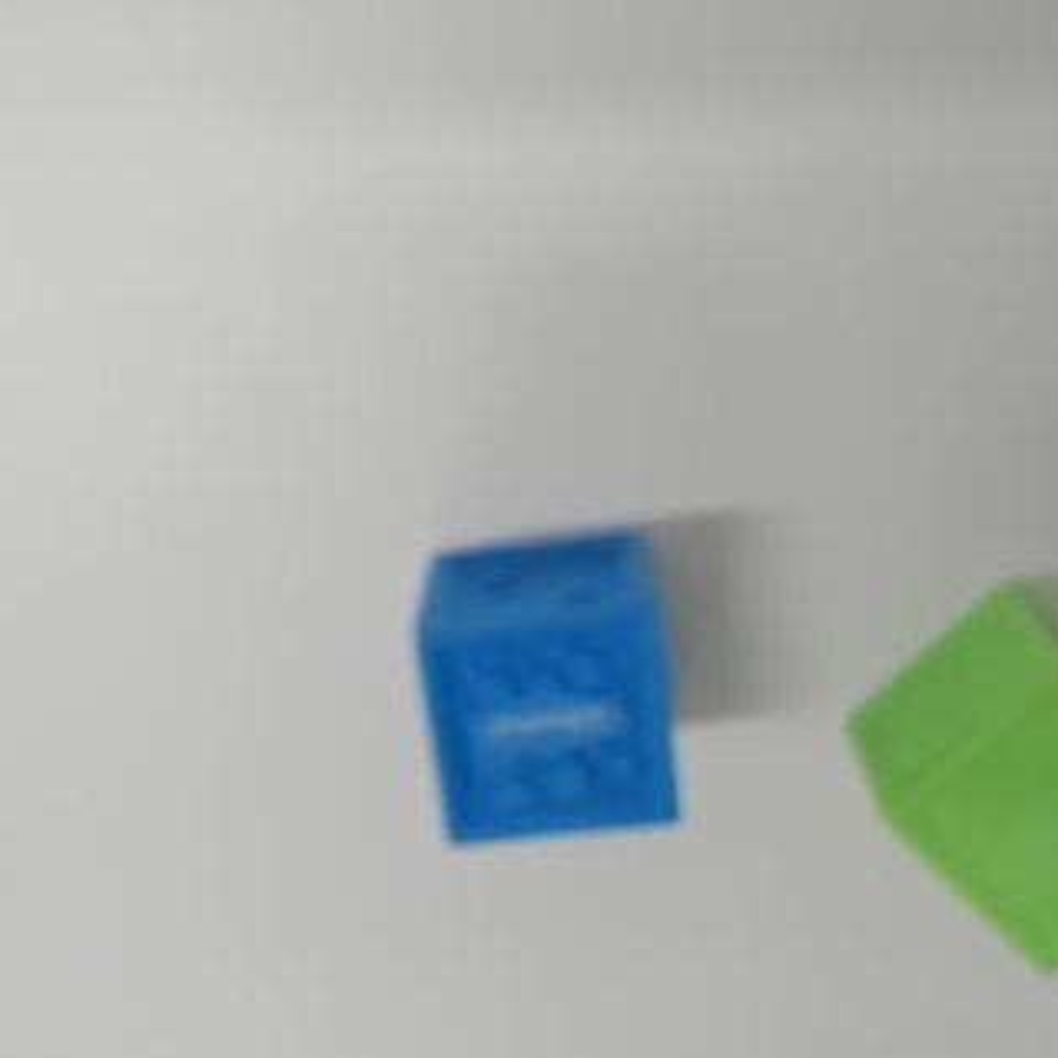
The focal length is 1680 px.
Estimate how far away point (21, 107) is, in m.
0.391
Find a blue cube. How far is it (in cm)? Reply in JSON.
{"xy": [542, 635], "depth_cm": 36.5}
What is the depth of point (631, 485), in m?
0.409
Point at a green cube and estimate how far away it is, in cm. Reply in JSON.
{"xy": [1019, 777], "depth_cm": 37.0}
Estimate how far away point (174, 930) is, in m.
0.441
